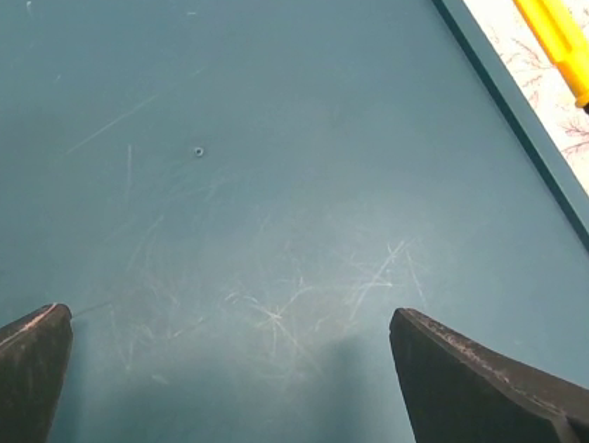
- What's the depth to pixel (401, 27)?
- ~213 mm
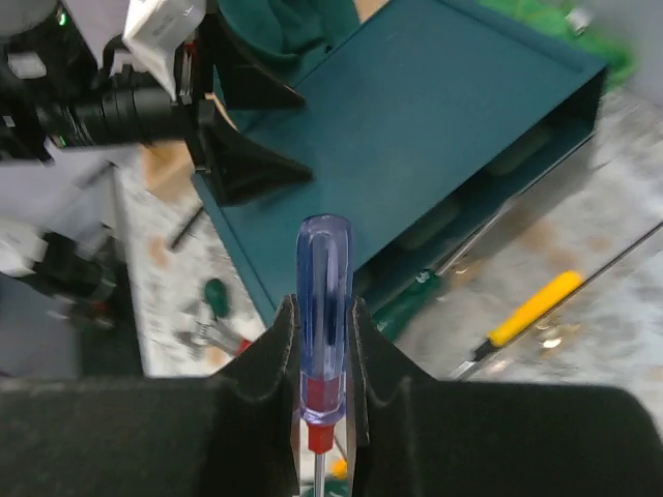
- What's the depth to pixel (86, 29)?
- ~629 mm
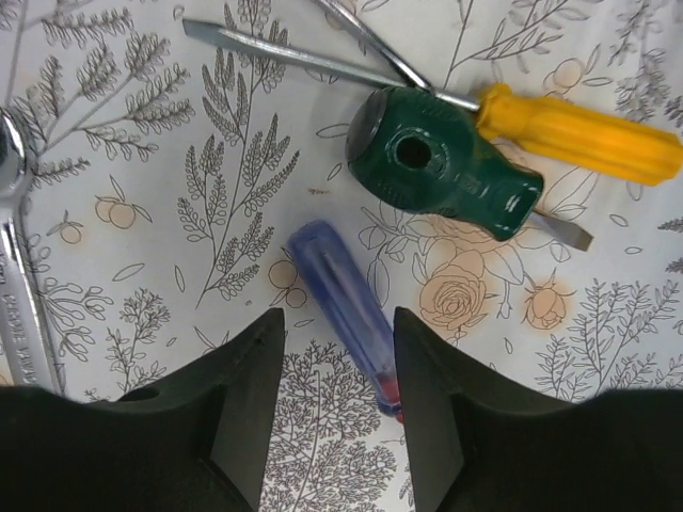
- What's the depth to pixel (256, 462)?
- ~97 mm
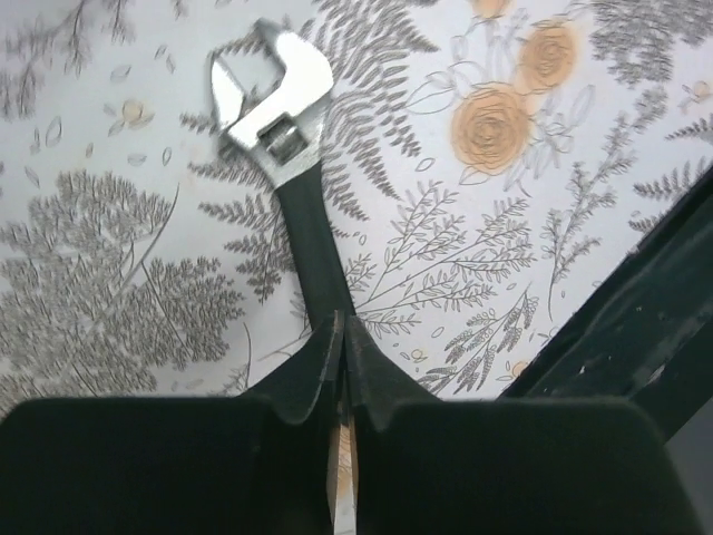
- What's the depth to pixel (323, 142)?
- ~195 mm
